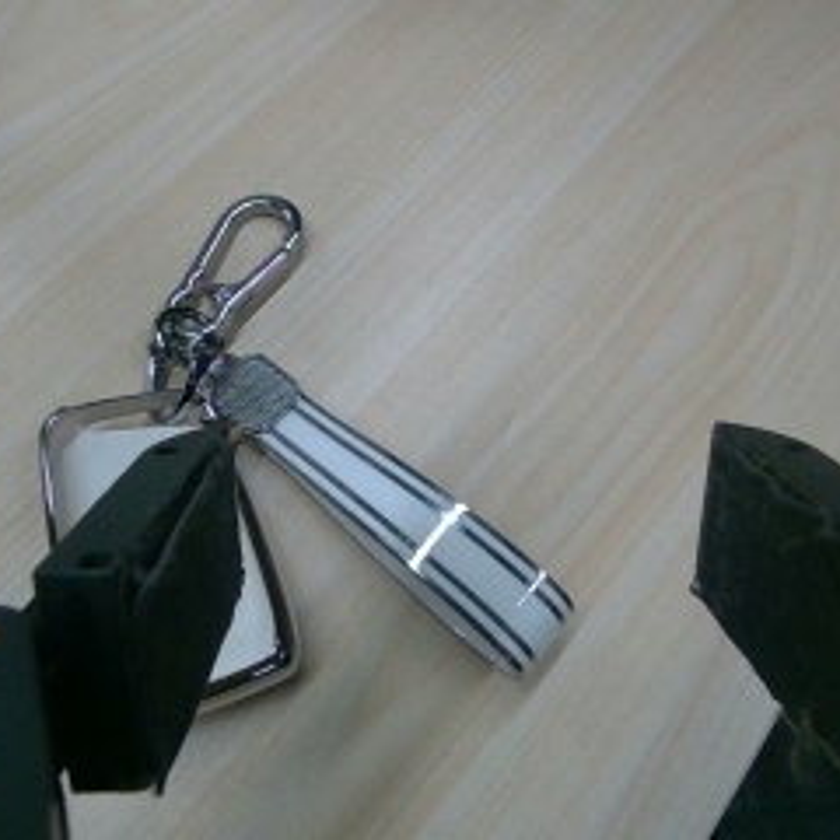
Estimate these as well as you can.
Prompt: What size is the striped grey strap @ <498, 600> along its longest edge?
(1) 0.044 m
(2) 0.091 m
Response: (2)

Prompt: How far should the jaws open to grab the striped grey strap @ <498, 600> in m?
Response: 0.017 m

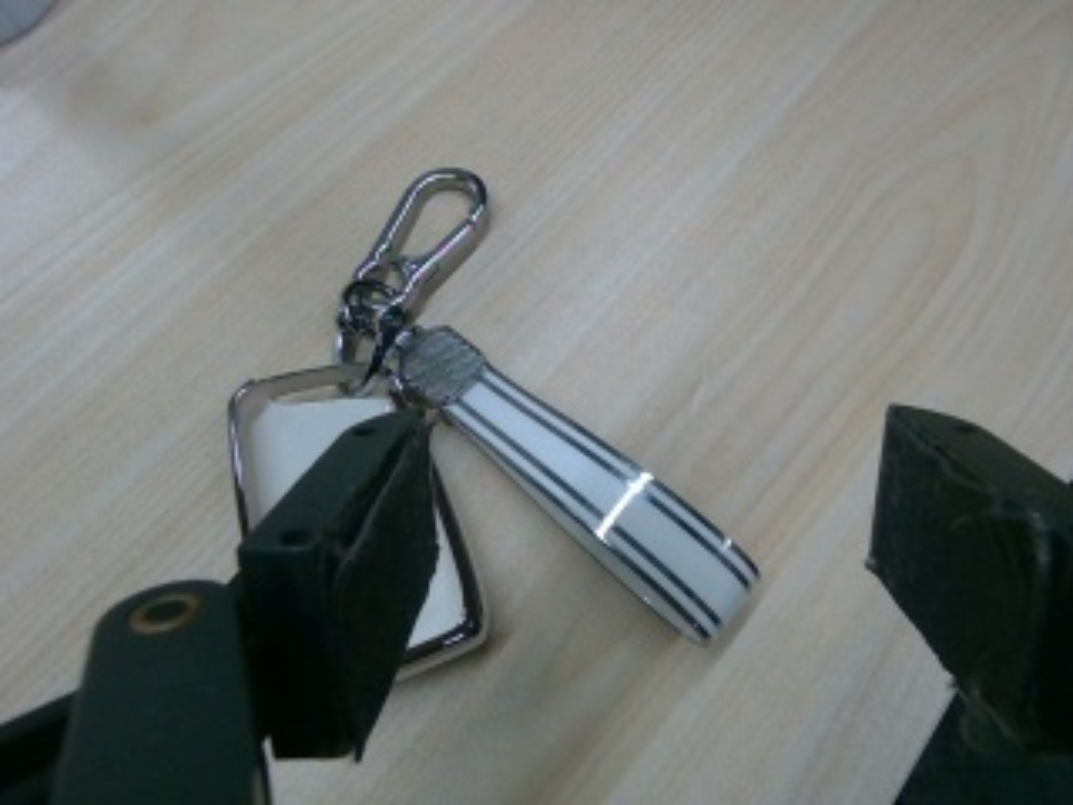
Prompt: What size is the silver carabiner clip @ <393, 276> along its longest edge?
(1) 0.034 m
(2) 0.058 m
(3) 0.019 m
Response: (2)

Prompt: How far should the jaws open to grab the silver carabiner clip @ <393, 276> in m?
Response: 0.019 m

